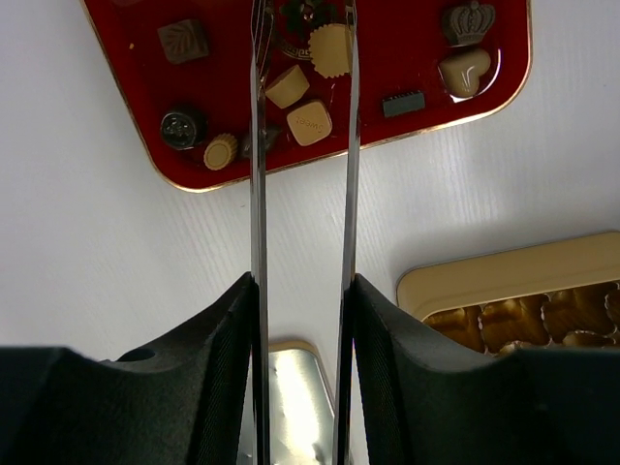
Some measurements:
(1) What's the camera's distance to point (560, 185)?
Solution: About 10.5 inches
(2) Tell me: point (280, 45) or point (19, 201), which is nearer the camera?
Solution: Point (280, 45)
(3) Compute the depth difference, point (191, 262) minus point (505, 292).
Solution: About 2.0 inches
